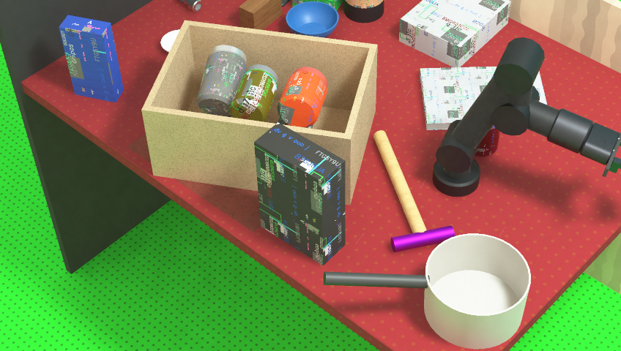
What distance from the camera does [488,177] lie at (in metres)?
2.068

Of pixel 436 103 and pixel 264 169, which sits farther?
pixel 436 103

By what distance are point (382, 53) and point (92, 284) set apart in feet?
3.113

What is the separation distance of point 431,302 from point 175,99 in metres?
0.662

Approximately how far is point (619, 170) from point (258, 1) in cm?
82.9

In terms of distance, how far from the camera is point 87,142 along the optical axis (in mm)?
2535

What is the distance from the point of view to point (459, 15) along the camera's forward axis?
2.307 meters

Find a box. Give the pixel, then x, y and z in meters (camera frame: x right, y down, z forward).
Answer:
[452,27], at (0.294, -0.307, 2.281)

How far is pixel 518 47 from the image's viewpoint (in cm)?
179.8

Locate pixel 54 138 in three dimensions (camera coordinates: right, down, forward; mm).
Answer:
(-567, -82, 2445)

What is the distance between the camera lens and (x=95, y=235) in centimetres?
273.1

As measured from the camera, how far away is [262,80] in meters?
2.025

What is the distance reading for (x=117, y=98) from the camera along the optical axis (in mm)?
2236

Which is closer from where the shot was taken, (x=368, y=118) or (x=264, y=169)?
(x=264, y=169)

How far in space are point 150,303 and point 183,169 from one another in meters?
0.705

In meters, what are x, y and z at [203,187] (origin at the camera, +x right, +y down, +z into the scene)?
(-0.199, 0.023, 2.066)

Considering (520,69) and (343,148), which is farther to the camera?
(343,148)

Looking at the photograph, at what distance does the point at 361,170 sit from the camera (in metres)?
2.087
